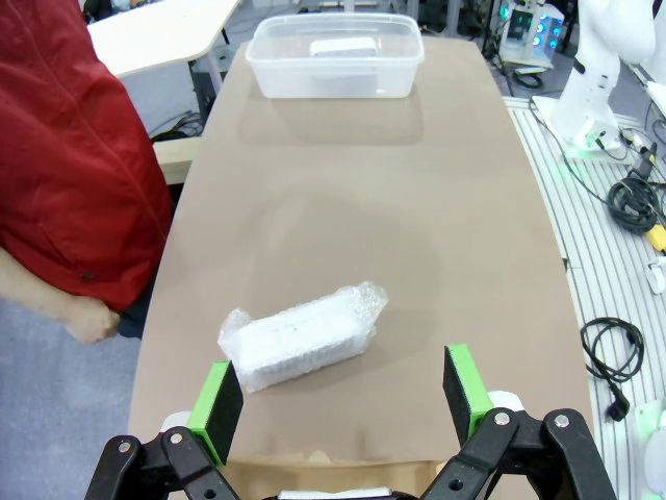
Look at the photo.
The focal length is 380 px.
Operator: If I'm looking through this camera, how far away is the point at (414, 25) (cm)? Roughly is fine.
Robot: 65
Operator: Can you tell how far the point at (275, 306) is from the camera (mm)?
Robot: 483
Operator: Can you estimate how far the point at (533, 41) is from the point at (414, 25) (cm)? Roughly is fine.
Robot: 239
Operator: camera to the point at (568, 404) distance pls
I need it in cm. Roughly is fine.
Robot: 39
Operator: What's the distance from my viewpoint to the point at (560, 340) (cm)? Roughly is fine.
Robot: 44
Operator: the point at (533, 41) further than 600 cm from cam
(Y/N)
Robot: N
